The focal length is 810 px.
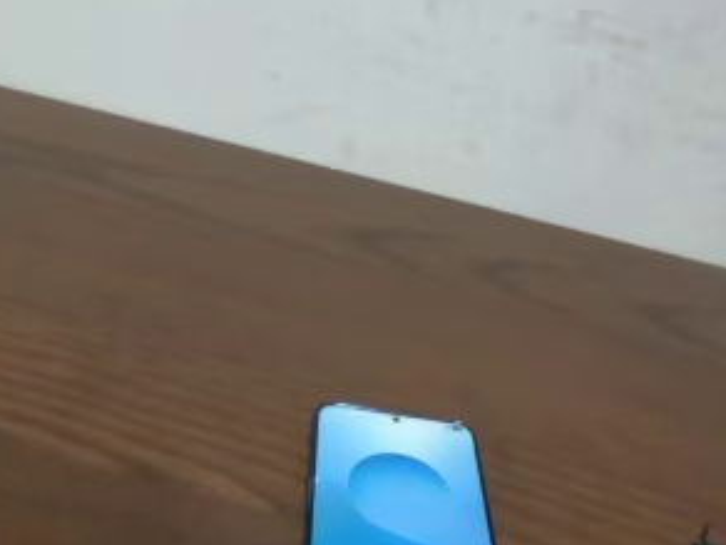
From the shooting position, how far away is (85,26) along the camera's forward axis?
594 mm

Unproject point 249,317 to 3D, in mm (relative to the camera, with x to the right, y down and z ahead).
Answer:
(-61, 24, 432)

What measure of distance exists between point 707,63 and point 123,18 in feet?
1.351

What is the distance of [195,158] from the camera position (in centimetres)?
58.7

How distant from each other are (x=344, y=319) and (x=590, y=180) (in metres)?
0.256

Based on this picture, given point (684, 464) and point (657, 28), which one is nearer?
point (684, 464)

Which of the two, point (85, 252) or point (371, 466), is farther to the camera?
point (85, 252)

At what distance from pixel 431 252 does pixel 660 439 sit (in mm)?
192

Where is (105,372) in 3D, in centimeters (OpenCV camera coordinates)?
(-11.9, 4.6, 36.9)

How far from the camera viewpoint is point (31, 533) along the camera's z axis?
0.937 ft

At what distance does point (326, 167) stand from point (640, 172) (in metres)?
0.232

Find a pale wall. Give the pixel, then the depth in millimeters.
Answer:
(533, 23), 559 millimeters

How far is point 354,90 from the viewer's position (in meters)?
0.594

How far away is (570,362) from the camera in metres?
0.464

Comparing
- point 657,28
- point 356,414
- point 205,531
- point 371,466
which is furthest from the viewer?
point 657,28

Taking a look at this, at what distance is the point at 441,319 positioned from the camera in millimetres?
472

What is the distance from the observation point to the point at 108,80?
2.007ft

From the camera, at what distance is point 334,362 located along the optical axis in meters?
0.416
